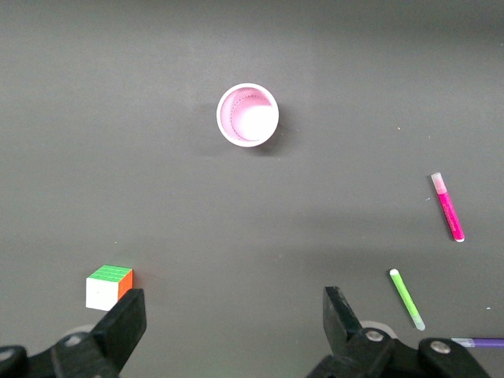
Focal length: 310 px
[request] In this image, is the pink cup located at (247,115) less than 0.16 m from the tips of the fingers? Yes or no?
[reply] No
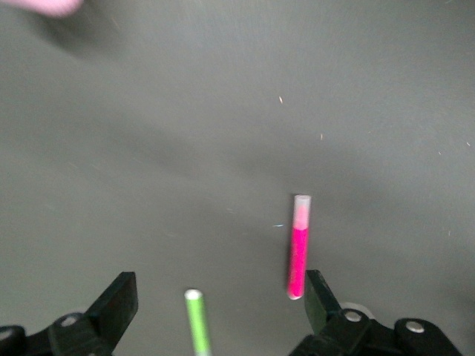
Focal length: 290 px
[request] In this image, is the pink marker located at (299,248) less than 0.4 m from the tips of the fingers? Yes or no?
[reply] Yes
